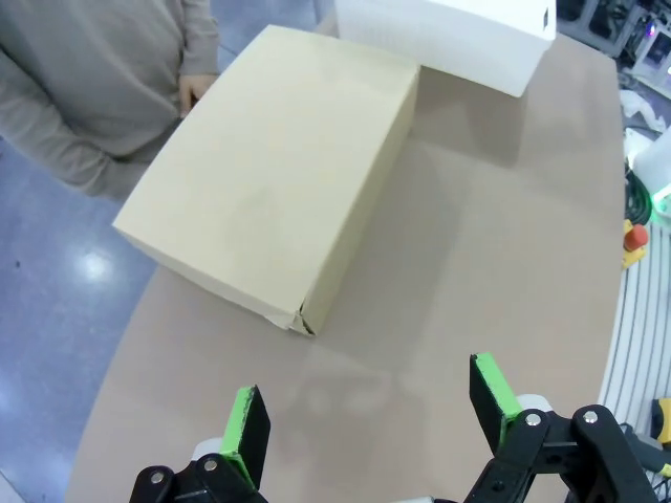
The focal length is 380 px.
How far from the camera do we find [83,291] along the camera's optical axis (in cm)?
146.5

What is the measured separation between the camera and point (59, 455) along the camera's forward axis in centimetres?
120.7

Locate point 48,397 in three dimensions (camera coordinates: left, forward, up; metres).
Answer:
(1.323, 1.300, -0.638)

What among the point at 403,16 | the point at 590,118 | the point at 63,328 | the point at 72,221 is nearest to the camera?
the point at 403,16

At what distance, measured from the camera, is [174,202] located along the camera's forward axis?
1.175ft

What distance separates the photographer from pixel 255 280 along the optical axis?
330mm

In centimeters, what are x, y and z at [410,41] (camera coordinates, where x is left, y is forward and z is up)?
(-11.5, 53.0, 34.4)

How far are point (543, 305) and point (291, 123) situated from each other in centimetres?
37.1

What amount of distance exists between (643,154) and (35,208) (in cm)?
257.8

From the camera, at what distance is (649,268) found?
0.56 meters

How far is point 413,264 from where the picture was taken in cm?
45.6

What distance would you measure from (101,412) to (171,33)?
588mm

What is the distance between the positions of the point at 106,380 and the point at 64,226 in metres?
1.64

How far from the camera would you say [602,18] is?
1.67m

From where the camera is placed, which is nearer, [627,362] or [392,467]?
[392,467]

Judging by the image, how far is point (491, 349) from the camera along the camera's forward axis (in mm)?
414

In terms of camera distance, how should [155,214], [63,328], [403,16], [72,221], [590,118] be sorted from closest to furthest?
[155,214]
[403,16]
[590,118]
[63,328]
[72,221]

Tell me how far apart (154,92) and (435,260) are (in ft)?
1.69

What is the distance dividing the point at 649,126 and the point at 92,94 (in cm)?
250.8

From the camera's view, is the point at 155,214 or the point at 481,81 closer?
the point at 155,214

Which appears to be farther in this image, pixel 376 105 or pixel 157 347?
pixel 157 347

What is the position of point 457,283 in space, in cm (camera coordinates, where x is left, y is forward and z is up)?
(-14.5, 44.5, -3.0)

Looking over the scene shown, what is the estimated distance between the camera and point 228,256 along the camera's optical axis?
338 millimetres
